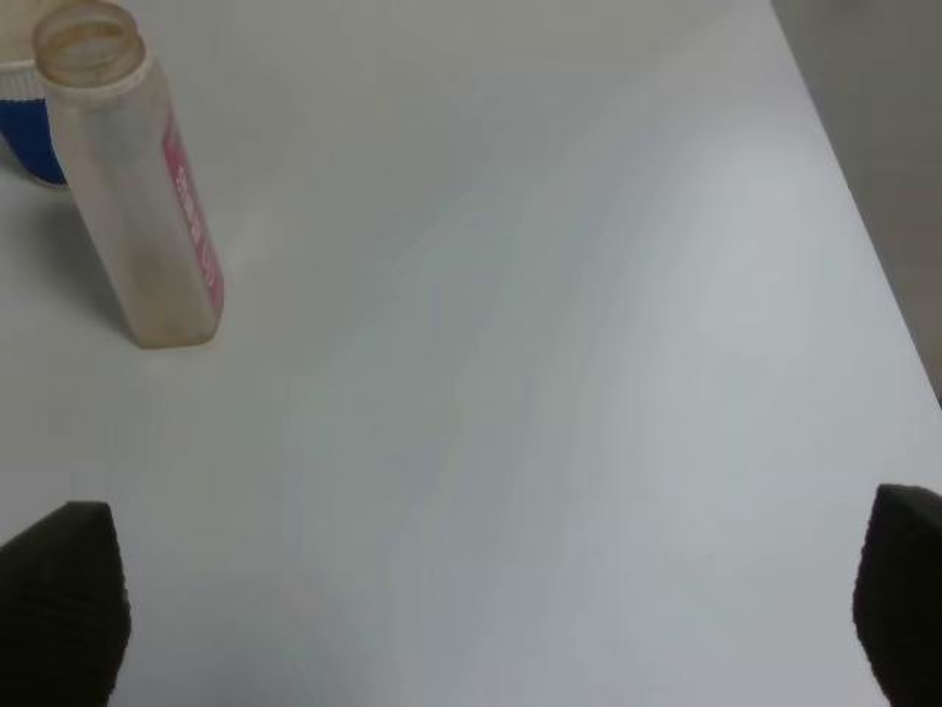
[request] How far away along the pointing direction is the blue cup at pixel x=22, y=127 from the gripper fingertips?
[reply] Approx. 0.357 m
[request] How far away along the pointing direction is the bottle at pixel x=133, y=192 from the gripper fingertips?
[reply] Approx. 0.245 m
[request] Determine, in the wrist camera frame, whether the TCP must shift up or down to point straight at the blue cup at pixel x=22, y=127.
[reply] Up
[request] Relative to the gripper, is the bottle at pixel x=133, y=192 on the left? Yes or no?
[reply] Yes
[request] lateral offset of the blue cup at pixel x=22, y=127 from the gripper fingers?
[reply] 0.224 m to the left
